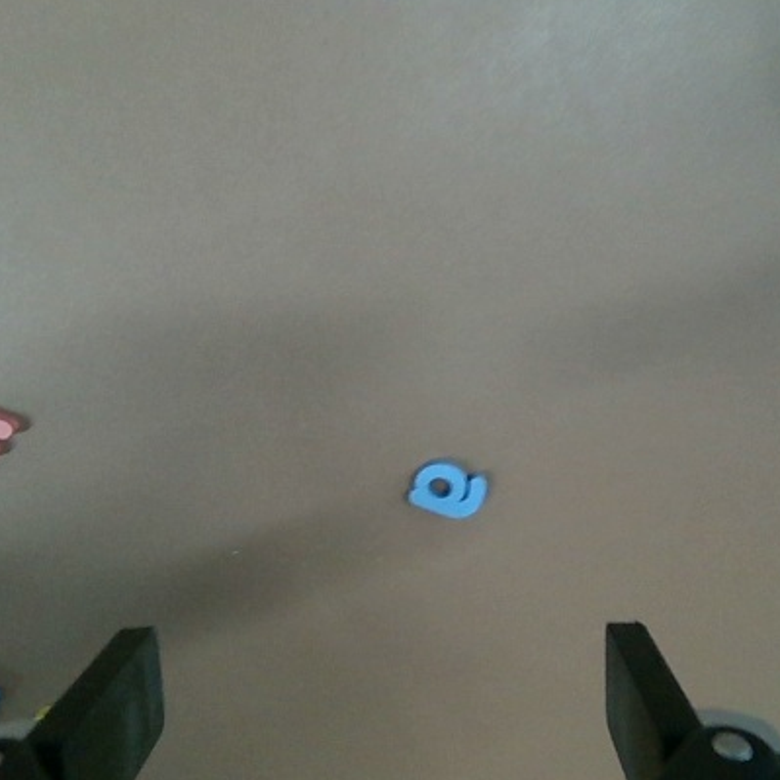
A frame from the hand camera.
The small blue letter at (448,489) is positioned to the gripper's right.
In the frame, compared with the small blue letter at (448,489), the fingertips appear lower.
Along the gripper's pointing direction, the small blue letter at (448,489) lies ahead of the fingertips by 19.1 centimetres.
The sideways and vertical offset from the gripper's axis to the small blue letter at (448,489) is 1.9 centimetres right and 2.3 centimetres down.
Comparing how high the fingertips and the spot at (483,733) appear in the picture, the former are higher.
